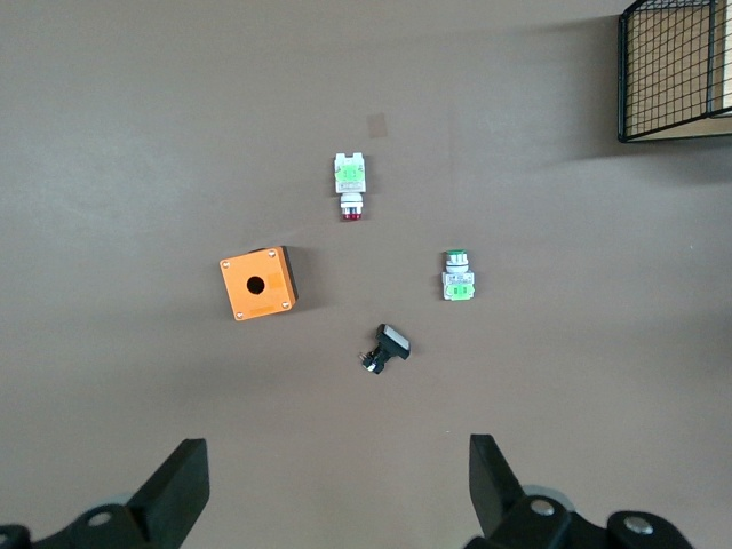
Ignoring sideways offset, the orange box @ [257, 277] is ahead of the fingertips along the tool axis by 0.38 meters.
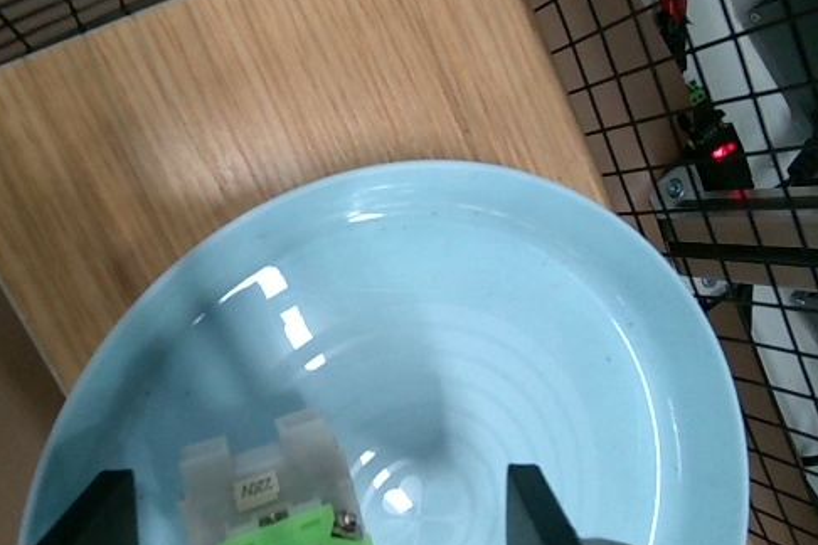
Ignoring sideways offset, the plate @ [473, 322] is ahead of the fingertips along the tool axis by 0.02 meters.
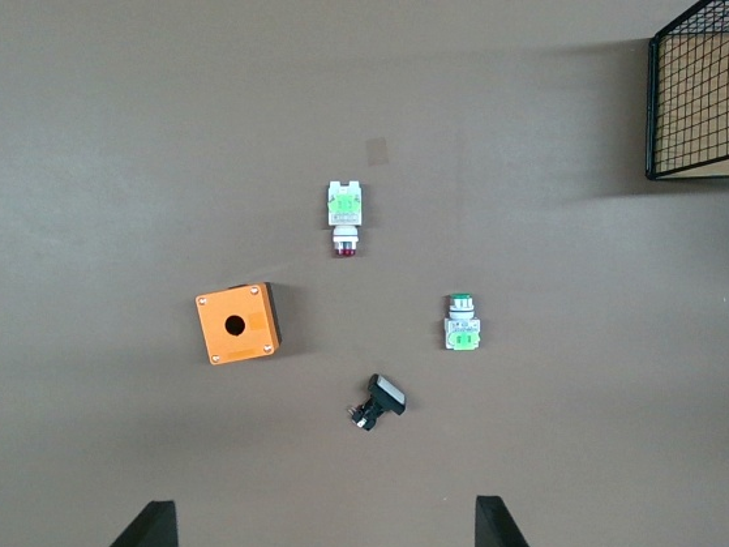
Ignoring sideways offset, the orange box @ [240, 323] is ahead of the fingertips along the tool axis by 0.39 meters.
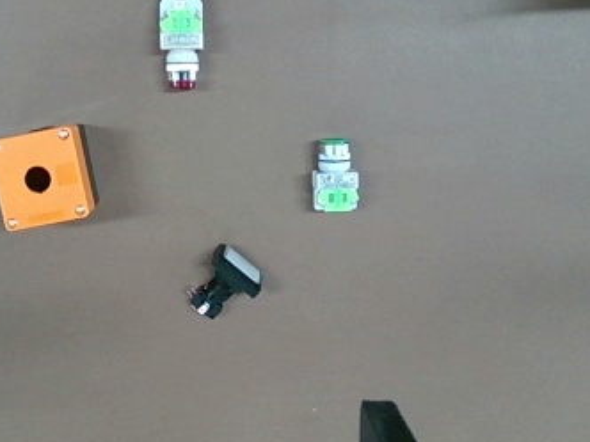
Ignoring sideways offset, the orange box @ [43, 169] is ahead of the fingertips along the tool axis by 0.41 meters.
